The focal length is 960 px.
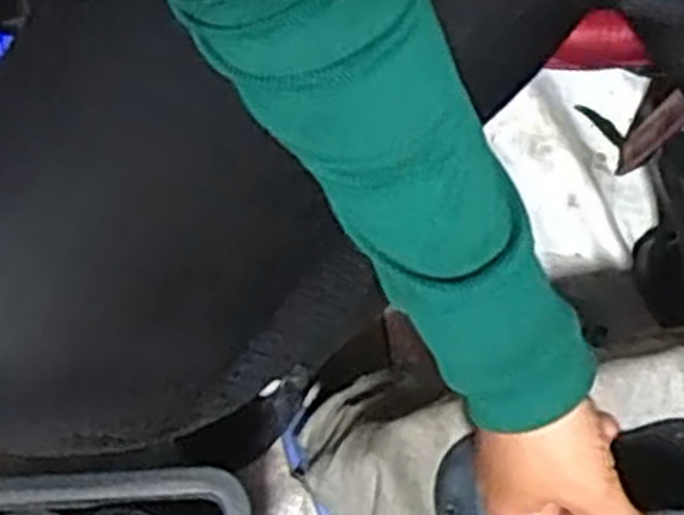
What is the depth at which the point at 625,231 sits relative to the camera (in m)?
0.864

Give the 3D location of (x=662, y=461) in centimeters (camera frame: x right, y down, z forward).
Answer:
(17.9, 11.4, 56.6)

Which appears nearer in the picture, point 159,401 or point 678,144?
point 159,401

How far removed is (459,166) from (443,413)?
0.663 feet

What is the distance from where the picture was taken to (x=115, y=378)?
39.3cm

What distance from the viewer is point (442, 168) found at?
39.7 centimetres

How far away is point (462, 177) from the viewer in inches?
15.81

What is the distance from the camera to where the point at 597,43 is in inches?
22.18

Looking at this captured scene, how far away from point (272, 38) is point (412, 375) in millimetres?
318

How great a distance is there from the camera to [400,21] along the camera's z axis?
0.383 meters

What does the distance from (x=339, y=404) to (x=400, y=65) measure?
0.315 m

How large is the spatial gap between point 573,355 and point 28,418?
0.762ft

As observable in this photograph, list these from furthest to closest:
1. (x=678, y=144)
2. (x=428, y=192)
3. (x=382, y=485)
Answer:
(x=678, y=144) > (x=382, y=485) > (x=428, y=192)

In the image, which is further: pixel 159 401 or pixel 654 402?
pixel 654 402

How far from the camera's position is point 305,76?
0.369 metres

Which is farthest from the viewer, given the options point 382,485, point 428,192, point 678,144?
point 678,144

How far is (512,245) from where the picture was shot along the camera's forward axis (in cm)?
41.3

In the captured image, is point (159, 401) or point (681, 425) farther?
point (681, 425)

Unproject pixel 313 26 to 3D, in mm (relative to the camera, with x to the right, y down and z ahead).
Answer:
(-11, -87, 363)

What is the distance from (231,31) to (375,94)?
0.061m

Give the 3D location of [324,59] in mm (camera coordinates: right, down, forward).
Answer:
(-7, -76, 368)

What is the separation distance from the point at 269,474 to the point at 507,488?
389mm

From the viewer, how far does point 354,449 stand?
0.574m
